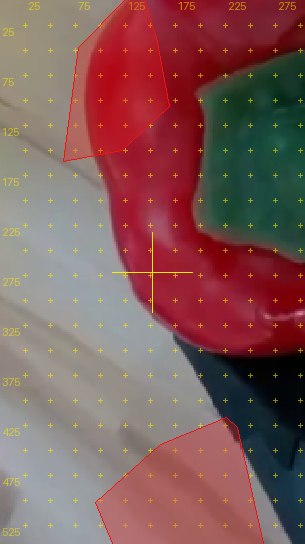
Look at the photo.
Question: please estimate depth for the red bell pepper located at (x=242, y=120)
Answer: It's roughly 7.2cm from the lens.

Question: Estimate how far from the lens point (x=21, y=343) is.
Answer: The depth is 20.3cm.

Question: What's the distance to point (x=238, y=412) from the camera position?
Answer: Estimated at 8.1cm.

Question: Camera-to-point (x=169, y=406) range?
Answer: 17.6cm.

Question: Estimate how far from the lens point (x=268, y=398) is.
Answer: Approximately 7.3cm.

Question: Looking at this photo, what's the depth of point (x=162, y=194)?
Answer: I'd estimate 8.0cm.

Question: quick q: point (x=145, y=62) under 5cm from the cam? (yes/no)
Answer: no

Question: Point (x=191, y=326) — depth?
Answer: Close to 8.8cm.

